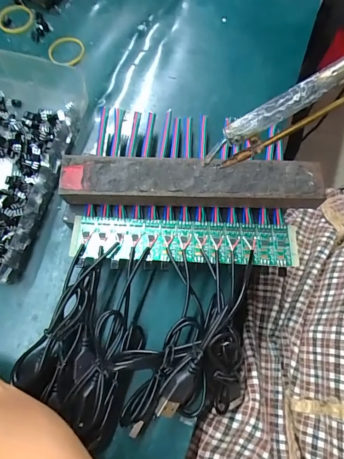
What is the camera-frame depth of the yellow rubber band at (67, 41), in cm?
30.5
